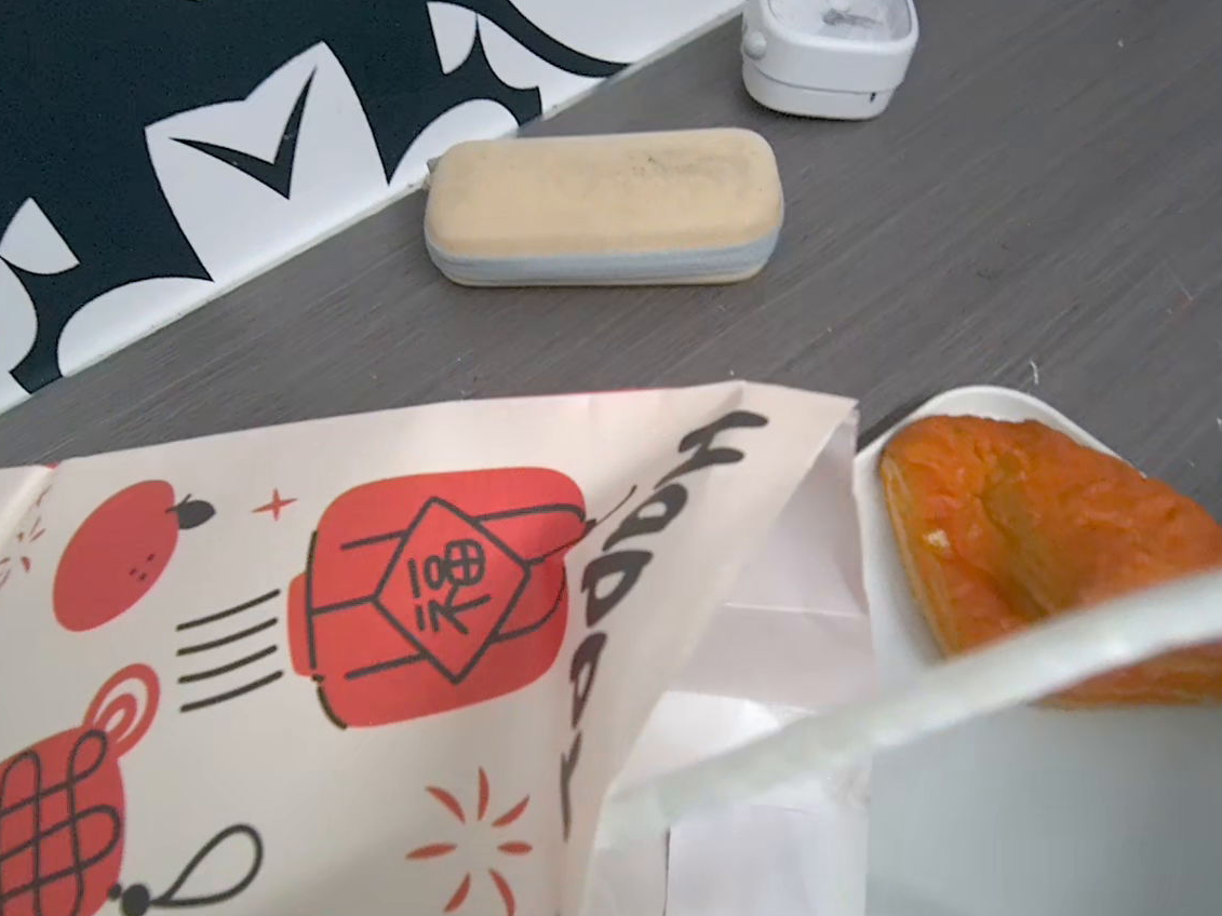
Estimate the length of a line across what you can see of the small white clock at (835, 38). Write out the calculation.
Actual span: about 9.3 cm
Opposite edges: (741, 38), (917, 38)
Span in the image = 917 - 741 = 176 px
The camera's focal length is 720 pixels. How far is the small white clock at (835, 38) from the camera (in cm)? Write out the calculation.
Depth = focal length * actual span / span in the image = 720 * 9.3 / 176 = 38.0 cm
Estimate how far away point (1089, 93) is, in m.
0.415
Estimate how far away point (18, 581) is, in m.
0.189
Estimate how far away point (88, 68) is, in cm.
34.0
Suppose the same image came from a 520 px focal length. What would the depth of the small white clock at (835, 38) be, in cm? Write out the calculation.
Depth = focal length * actual span / span in the image = 520 * 9.3 / 176 = 27.5 cm
